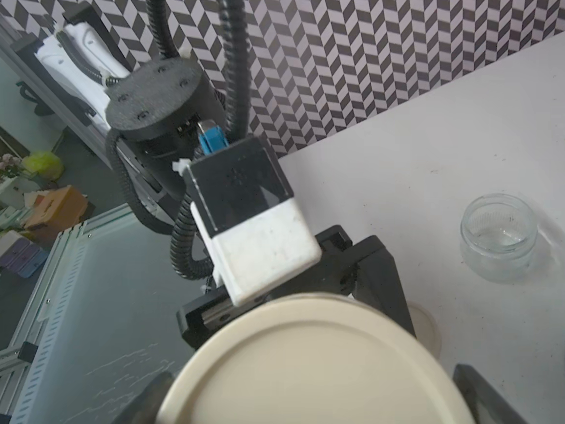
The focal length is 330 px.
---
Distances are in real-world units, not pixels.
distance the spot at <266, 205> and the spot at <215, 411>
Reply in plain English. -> approx 5.3 centimeters
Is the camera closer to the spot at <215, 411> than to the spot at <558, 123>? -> yes
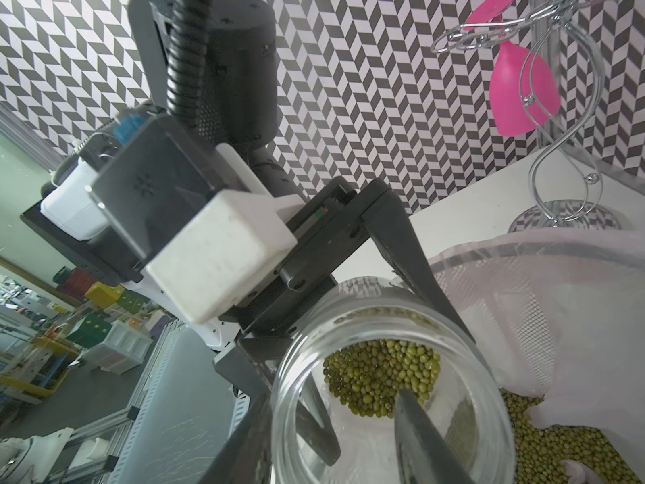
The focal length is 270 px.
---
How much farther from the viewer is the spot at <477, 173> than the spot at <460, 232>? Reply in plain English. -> By about 12.6 centimeters.
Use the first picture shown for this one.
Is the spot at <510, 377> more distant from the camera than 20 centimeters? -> yes
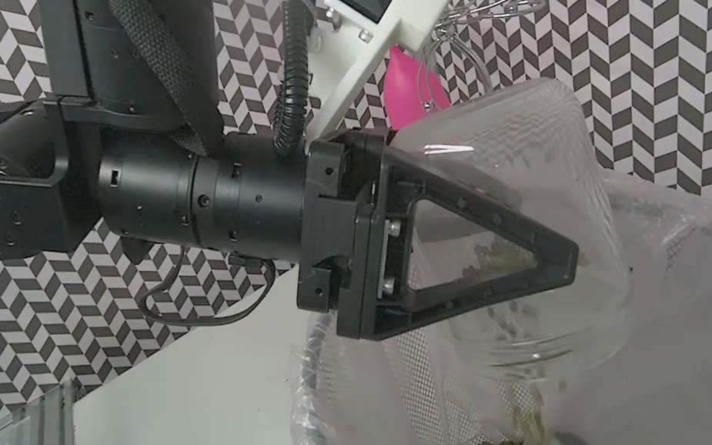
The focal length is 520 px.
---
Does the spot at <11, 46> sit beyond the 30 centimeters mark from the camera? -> yes
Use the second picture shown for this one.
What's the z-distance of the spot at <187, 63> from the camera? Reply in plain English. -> Looks like 7.3 centimeters.
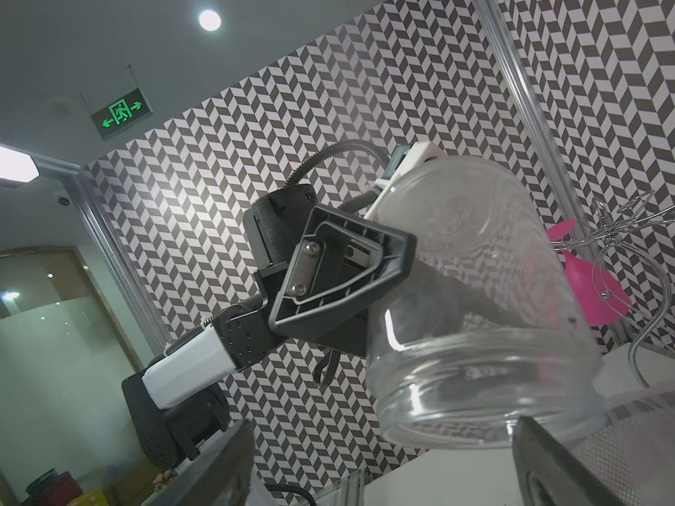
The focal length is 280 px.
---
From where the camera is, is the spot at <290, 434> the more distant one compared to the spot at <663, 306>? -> yes
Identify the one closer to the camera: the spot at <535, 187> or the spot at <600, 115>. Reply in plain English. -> The spot at <600, 115> is closer.
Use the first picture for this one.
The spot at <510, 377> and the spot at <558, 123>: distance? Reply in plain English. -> That's roughly 39.3 centimeters.
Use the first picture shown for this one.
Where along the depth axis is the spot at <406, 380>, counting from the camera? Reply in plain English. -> The depth is 7.7 centimeters.
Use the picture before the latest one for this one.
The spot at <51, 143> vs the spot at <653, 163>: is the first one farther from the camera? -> no
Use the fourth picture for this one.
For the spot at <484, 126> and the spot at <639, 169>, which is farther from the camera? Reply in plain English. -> The spot at <484, 126>.
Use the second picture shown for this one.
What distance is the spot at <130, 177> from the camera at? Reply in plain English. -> It's 6.5 centimeters away.
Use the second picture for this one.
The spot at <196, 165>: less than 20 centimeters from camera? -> yes
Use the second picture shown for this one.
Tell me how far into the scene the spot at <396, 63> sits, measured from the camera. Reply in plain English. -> I'd say 55.7 centimeters.
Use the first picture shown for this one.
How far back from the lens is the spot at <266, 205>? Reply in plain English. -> 10.4 centimeters.
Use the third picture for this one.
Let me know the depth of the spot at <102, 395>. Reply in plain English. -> About 68.9 centimeters.
